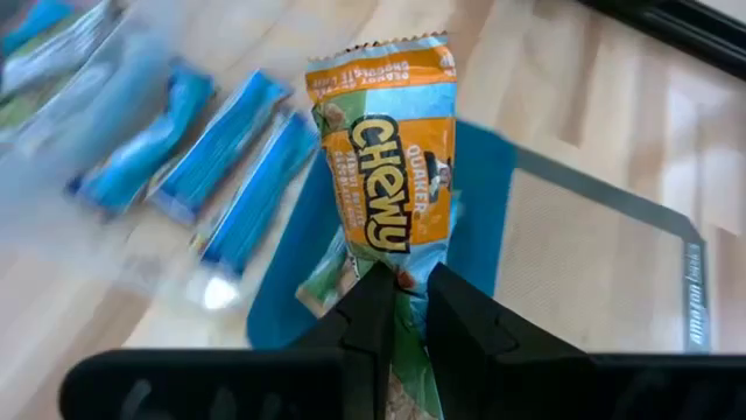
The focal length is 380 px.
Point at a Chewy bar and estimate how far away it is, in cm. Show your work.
Location: (180, 194)
Endpoints: (203, 133), (238, 158)
Size in the image = √((238 − 203)² + (158 − 133)²) = 43 px
Real size ≈ 2.9 cm
Distance from the camera = focal length × real size ÷ size in the image = 380 × 2.9 ÷ 43 = 25.6 cm
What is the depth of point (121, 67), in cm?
27.3
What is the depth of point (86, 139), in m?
0.25
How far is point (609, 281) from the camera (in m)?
0.32
